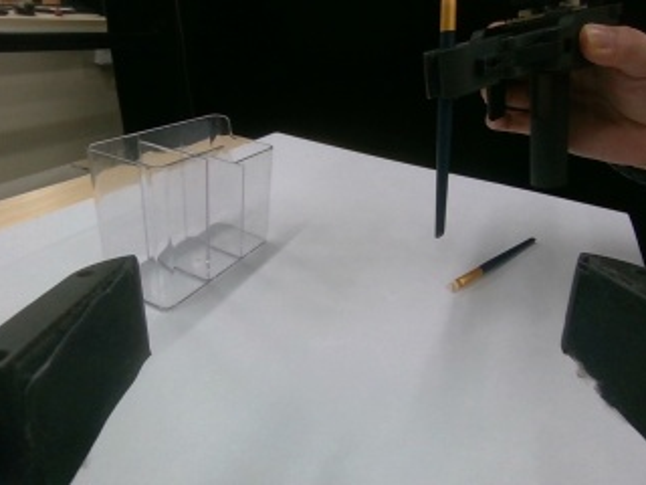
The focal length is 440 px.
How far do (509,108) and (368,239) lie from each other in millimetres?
164

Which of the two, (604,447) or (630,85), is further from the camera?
(630,85)

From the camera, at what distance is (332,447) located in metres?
0.212

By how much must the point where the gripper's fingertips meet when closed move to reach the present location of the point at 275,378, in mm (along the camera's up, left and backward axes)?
(-69, 33, -133)

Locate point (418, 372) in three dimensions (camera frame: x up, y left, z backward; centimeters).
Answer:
(-7.8, -5.7, -26.4)

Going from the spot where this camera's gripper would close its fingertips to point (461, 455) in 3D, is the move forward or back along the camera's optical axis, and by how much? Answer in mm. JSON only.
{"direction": "forward", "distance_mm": 103}

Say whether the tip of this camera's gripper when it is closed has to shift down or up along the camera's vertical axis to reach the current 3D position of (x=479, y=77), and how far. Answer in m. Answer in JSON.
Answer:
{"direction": "up", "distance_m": 0.092}

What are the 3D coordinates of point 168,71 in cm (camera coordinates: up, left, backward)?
(54.0, 49.0, -137.1)

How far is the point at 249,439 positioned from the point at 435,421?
0.098m

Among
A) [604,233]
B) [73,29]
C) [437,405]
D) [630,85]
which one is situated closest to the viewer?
[437,405]

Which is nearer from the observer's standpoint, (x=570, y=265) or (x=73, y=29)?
(x=570, y=265)

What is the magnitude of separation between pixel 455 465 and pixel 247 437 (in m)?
0.101

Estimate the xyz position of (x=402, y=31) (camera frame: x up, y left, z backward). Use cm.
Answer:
(44.7, -16.8, -93.0)

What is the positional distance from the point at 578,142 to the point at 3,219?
49.7 cm

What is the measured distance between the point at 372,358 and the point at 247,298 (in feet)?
0.323

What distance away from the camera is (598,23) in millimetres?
247

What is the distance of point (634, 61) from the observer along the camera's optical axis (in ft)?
0.812

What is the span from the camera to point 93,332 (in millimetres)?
68

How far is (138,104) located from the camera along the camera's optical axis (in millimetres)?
1319

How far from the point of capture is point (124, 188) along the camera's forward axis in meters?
0.259

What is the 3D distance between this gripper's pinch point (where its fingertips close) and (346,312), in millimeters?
200

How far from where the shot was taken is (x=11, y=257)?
1.047ft

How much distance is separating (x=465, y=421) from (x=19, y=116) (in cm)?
169.8

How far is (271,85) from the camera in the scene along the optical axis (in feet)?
4.005

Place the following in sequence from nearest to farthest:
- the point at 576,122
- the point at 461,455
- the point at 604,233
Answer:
the point at 461,455 < the point at 576,122 < the point at 604,233

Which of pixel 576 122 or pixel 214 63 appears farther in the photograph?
pixel 214 63

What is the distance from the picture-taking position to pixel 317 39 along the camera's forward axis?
106.5 cm
